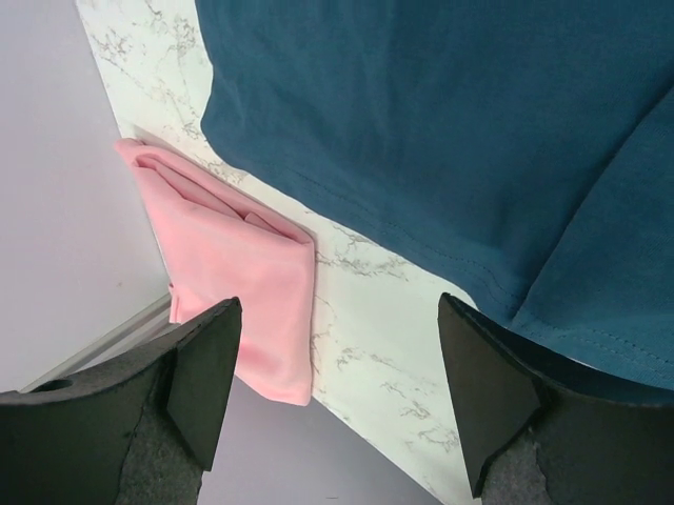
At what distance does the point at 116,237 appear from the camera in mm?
416

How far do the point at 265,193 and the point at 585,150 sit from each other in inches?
7.31

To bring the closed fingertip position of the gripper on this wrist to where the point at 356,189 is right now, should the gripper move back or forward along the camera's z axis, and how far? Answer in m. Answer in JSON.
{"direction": "forward", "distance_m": 0.061}

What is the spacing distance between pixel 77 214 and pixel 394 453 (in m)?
0.355

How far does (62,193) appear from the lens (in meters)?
0.353

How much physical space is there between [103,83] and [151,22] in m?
0.118

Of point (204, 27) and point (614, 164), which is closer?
point (614, 164)

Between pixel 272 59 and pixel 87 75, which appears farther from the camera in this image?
pixel 87 75

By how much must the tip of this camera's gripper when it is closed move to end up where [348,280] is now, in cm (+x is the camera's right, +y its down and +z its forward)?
(0.5, -0.2, 11.0)

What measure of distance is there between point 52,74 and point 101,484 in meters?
0.343

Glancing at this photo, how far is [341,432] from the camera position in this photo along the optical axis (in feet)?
1.346

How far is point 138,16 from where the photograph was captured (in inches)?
9.99

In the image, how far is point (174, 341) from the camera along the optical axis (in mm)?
101

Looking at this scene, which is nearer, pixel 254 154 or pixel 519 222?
pixel 519 222

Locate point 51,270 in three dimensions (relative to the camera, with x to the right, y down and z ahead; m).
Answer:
(-0.269, 0.016, 0.377)

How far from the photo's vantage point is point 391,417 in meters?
0.322

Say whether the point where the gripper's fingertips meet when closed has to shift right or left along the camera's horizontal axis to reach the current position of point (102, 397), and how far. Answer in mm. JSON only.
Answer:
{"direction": "left", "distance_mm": 36}

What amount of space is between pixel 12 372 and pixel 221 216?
0.986 ft

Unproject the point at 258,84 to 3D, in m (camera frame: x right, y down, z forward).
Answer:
(-0.044, -0.089, 0.216)

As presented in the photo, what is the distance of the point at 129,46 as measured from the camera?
279 millimetres

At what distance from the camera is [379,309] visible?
10.03 inches

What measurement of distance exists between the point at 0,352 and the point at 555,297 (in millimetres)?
459

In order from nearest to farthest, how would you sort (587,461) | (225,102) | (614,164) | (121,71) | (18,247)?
(587,461), (614,164), (225,102), (121,71), (18,247)

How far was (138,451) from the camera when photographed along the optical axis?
7.5 centimetres

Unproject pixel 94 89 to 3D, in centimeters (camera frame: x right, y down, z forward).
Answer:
(-20.3, -13.4, 33.3)

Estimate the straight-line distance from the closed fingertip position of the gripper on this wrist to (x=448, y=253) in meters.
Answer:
0.068

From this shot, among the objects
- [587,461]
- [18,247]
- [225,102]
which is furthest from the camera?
[18,247]
